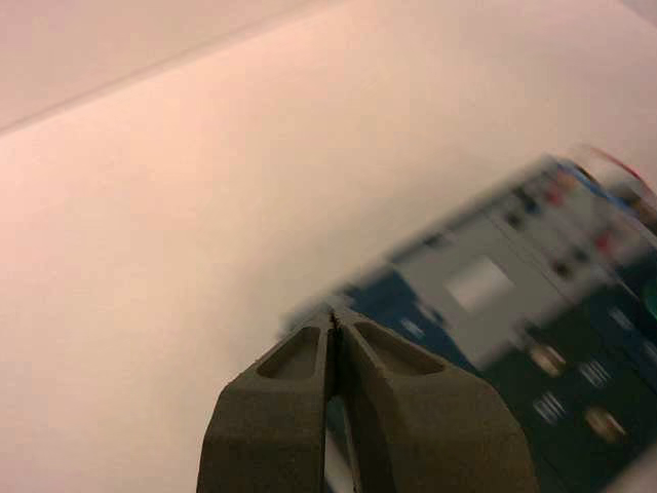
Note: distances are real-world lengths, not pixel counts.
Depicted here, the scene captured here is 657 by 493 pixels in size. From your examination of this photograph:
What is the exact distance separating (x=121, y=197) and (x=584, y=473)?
1.603ft

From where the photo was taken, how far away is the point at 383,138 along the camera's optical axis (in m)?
0.54

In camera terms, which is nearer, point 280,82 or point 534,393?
point 534,393

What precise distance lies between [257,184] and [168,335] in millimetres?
192

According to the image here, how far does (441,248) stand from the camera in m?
0.38

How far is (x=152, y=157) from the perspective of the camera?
514mm

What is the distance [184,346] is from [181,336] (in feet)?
0.04

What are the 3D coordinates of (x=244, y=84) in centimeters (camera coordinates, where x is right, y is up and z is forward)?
(-10.9, 21.1, 57.1)

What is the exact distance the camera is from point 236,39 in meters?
0.61

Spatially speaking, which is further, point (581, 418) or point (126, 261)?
point (126, 261)

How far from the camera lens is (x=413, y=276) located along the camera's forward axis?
14.38 inches

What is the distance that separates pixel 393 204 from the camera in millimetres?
496

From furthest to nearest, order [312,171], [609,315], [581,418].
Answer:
[312,171]
[609,315]
[581,418]

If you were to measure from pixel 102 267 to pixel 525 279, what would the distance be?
40.1 cm

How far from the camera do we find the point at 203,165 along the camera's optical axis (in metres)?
0.51

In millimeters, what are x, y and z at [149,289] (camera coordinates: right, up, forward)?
(-182, -43, 439)

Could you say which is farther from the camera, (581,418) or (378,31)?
(378,31)

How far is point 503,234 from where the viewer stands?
38.6 centimetres

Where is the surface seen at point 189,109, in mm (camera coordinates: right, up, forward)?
(-175, 173, 548)

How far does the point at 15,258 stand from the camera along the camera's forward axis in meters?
0.45

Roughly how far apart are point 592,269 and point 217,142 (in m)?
0.41

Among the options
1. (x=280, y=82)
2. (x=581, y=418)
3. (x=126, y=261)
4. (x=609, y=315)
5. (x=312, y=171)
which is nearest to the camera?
(x=581, y=418)

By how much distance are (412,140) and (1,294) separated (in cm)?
47.9
